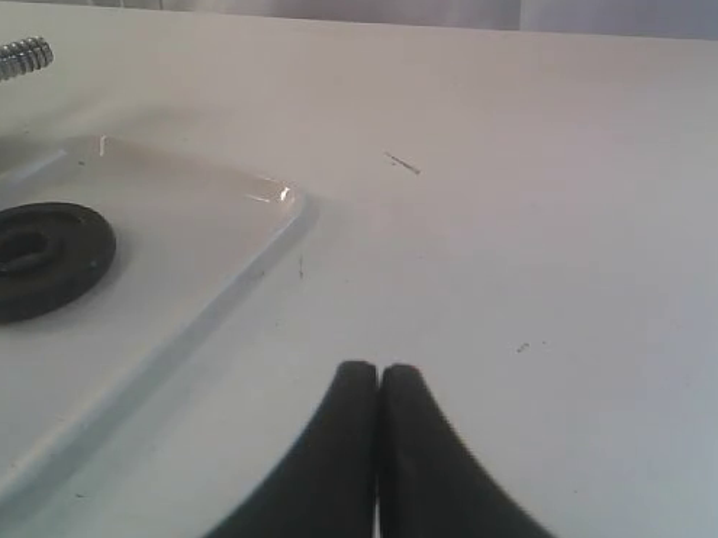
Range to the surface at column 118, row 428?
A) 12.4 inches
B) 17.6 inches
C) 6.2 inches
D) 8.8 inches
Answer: A
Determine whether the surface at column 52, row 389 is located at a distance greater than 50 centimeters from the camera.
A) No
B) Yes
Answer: A
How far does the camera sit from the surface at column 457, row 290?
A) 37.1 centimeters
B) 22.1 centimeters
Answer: A
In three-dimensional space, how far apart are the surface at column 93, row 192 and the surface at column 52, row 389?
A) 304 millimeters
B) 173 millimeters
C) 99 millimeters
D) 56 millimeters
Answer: B
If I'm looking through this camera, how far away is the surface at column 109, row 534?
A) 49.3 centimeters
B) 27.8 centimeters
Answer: B
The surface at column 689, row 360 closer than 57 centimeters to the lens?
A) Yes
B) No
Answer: A
